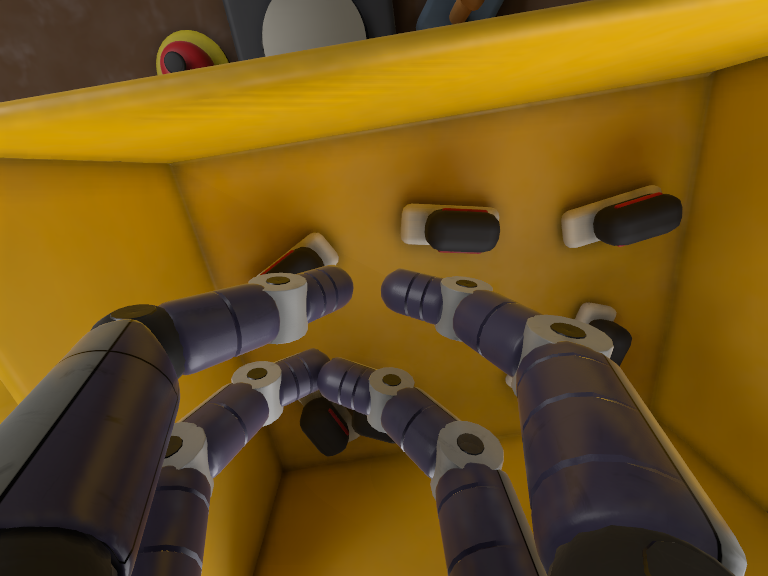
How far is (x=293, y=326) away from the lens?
14.4 centimetres

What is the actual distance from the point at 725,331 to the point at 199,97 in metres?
0.768

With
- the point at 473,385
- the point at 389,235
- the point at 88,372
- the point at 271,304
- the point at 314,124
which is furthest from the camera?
the point at 473,385

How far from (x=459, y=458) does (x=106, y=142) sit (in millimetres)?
362

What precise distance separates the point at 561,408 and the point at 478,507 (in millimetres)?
59

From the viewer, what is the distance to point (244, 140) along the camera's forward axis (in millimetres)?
389

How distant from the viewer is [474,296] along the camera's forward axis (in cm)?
14.5

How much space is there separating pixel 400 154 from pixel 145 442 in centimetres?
49.9

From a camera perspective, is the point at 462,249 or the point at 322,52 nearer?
the point at 322,52

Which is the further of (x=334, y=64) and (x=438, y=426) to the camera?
(x=334, y=64)

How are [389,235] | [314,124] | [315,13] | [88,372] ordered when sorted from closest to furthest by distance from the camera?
1. [88,372]
2. [314,124]
3. [315,13]
4. [389,235]

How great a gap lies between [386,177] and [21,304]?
434 mm

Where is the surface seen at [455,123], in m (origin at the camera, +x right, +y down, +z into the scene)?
(0.109, -0.251, 0.485)

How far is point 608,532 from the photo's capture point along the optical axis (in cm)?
5.1

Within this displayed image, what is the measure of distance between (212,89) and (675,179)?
682 millimetres

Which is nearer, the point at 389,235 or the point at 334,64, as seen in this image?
the point at 334,64

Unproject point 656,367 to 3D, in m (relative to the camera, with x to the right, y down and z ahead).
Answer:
(0.567, 0.166, 0.662)

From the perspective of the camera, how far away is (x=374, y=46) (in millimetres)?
184

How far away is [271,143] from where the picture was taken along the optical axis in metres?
0.457

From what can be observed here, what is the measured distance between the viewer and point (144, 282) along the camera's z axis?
39.8 centimetres

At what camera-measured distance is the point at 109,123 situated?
0.713 ft

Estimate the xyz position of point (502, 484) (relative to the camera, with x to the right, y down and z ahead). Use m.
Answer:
(0.045, 0.075, 0.121)

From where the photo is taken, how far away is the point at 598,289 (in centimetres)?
59.4
